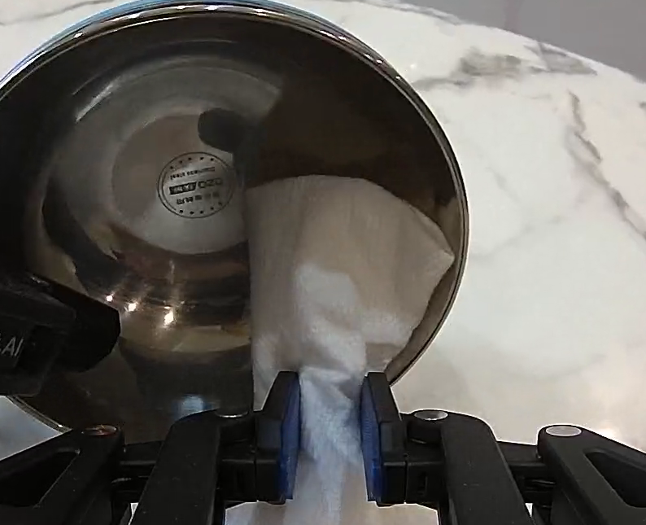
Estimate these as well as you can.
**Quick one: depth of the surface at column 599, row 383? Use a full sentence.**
The z-distance from the camera to the surface at column 599, row 383 is 8.7 inches.

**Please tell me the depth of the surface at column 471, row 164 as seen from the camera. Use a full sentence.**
In this image, the depth of the surface at column 471, row 164 is roughly 12.2 inches.

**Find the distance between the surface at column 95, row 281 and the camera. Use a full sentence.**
The distance between the camera and the surface at column 95, row 281 comes out to 5.5 inches.

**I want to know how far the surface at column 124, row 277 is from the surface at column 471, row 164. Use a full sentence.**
Measured in 3D, the distance from the surface at column 124, row 277 to the surface at column 471, row 164 is 8.5 inches.

